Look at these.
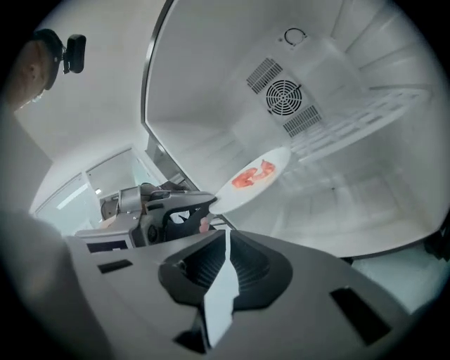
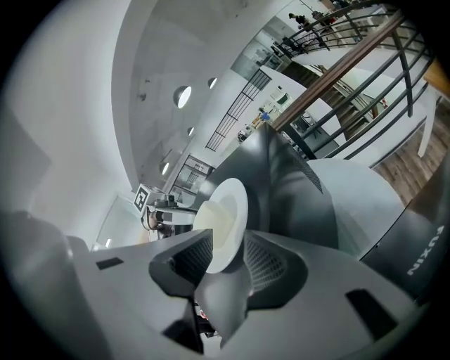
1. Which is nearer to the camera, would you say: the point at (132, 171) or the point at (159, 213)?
the point at (159, 213)
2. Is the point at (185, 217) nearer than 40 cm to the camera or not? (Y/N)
Y
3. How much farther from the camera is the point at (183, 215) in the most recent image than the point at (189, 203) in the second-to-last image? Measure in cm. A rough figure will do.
7 cm
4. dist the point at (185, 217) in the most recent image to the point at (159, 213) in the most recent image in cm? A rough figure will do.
8 cm
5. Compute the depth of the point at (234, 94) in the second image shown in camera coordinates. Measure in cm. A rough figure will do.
429 cm
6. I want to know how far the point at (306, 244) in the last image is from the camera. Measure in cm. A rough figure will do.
6 cm
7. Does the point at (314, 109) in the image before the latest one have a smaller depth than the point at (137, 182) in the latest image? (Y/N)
Y
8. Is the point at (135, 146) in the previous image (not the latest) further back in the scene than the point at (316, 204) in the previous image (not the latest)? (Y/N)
Y
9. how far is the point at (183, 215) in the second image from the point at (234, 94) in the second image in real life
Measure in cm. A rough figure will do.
579 cm
